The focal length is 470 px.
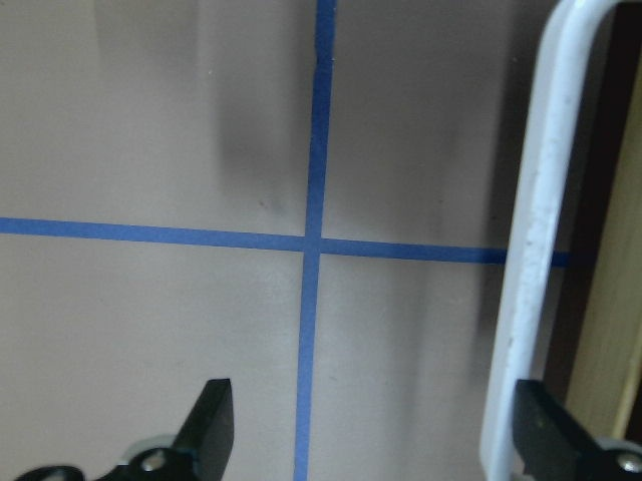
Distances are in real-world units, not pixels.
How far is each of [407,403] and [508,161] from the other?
17.4cm

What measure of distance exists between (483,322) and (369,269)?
0.084 metres

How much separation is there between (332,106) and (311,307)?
0.407 feet

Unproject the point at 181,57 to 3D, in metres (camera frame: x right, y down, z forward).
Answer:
(-0.076, -0.099, 0.249)

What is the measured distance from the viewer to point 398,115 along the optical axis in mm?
260

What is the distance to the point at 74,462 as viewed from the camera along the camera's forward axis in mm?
335

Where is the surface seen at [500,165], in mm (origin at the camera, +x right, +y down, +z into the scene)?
(103, -45, 270)

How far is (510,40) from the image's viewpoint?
248 millimetres

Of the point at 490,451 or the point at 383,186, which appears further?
the point at 383,186

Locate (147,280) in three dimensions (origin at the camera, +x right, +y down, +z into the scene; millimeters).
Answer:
(-110, 24, 290)

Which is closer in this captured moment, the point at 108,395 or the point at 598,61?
the point at 598,61

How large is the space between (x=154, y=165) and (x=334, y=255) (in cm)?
11.7

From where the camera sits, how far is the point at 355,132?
26.3cm

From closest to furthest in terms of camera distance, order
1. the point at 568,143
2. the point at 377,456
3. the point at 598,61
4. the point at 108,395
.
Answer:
the point at 568,143 → the point at 598,61 → the point at 108,395 → the point at 377,456

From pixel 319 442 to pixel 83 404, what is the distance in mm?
165

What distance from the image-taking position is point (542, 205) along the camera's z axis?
136 millimetres

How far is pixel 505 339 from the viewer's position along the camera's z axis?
0.146 meters

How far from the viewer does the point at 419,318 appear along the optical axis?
0.301m

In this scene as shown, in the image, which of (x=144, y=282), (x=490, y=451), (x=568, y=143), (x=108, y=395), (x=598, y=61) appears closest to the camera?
(x=568, y=143)

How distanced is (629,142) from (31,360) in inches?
14.31

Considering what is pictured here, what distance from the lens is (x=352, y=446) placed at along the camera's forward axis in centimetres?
33.4

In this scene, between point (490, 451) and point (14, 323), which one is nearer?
point (490, 451)

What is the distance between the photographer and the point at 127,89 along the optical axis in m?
0.254
